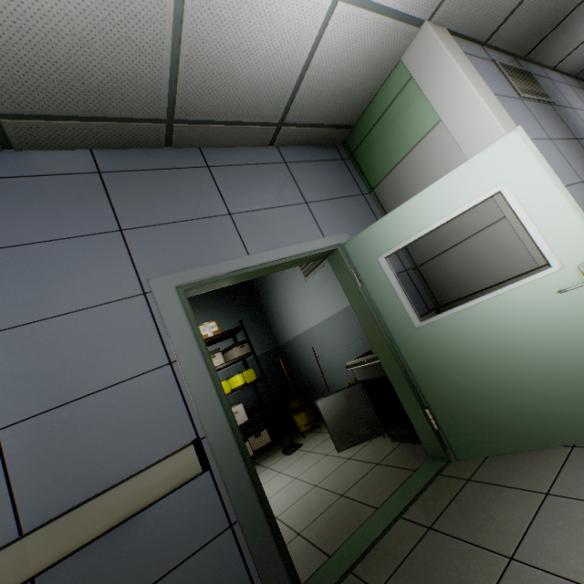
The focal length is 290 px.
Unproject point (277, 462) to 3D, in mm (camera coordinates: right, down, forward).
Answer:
(-212, 2545, 4367)

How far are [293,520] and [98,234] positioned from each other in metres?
2.87

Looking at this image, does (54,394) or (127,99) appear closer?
(54,394)

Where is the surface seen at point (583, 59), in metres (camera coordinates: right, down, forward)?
(4.11, -3.27, 4.12)

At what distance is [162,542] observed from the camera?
1.50 m

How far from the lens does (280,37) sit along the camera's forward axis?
1988 millimetres

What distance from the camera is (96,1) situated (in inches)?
56.4

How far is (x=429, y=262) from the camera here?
9.75ft

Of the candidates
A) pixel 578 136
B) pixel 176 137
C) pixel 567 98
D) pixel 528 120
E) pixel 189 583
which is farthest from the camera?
pixel 567 98

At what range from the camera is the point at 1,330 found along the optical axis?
1544 millimetres

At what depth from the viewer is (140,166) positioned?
7.38 ft

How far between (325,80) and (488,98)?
1310 millimetres

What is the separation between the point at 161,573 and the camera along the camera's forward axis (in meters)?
1.45

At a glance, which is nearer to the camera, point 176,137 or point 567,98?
point 176,137

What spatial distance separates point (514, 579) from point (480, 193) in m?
2.18

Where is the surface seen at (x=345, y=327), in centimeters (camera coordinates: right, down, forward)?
(78, 51, 426)

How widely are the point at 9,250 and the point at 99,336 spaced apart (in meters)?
0.71

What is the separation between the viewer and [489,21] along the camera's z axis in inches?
106

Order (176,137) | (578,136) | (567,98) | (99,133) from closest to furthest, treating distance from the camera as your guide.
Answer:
(99,133) < (176,137) < (578,136) < (567,98)

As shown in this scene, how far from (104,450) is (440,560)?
191cm

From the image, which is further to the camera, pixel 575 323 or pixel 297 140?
pixel 297 140

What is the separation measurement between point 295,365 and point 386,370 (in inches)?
131

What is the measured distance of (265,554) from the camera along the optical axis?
164 centimetres
